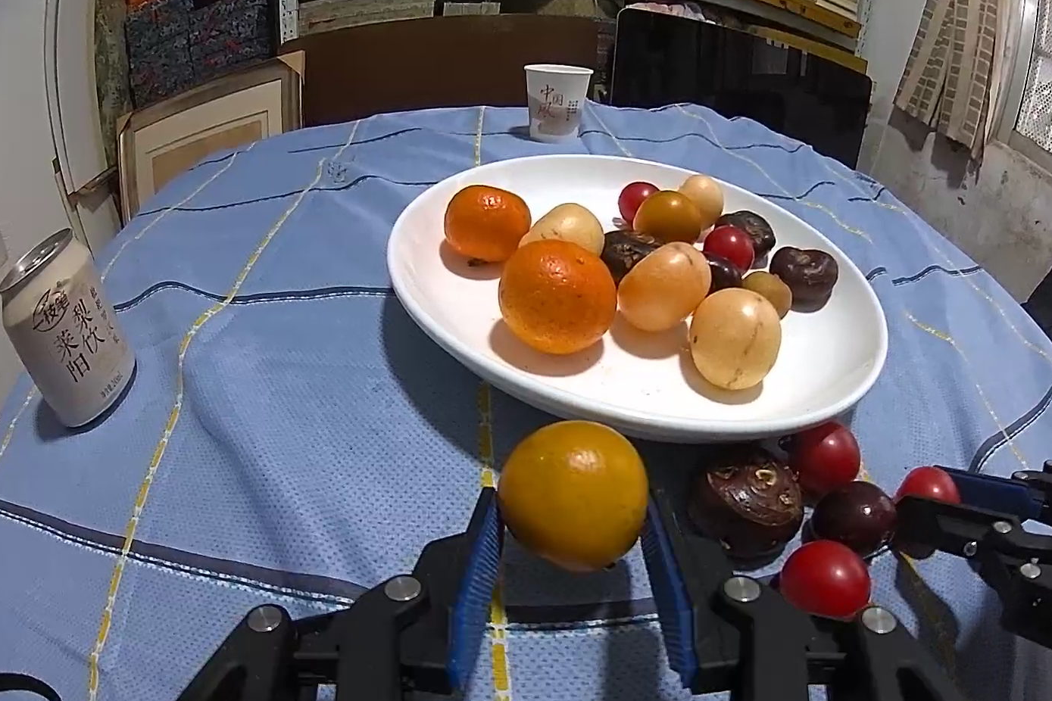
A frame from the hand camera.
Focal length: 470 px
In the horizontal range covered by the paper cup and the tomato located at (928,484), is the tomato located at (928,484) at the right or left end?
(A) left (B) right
B
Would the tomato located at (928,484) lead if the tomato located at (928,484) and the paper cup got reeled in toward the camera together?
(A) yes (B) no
A
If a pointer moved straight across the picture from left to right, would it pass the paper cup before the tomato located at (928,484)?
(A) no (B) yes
B
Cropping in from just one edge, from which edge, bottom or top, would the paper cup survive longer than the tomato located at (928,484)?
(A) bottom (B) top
A
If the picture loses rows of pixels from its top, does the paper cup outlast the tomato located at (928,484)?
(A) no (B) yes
A
